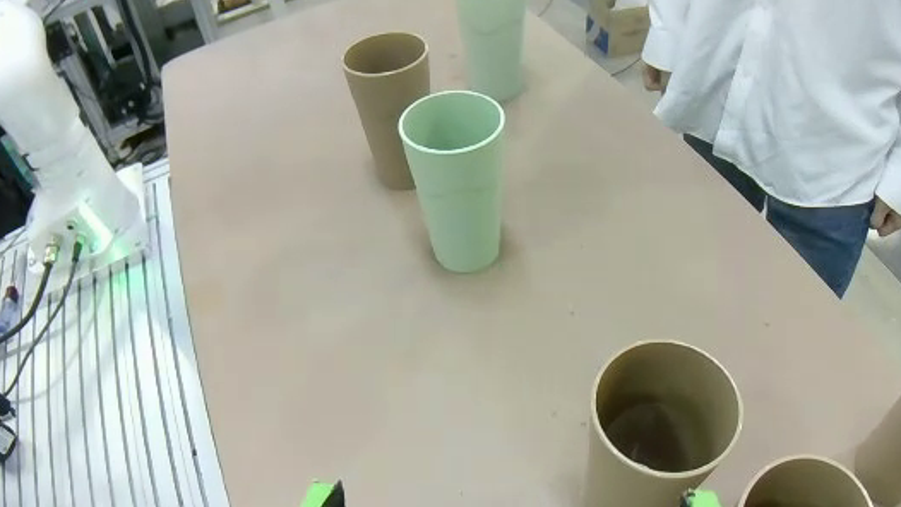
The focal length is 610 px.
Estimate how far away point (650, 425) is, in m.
0.420
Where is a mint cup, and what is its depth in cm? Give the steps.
Location: (449, 129)
Edge pixels: (415, 181), (501, 181)
Size in the image = 501 - 415 = 86 px
True size ≈ 7.3 cm
Distance = focal length × true size / size in the image = 610 × 7.3 / 86 = 51.8 cm
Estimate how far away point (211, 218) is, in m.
0.686
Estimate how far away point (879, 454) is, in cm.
40.6
